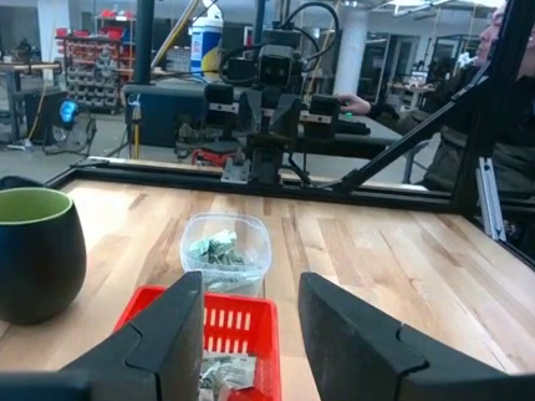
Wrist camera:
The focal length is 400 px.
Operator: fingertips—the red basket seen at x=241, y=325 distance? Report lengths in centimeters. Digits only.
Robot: 20.9
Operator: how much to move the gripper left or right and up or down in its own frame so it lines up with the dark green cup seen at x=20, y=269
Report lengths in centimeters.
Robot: 16.8 to the left, then 9.3 down
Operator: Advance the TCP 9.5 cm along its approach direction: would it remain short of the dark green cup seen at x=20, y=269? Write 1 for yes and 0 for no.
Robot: 1
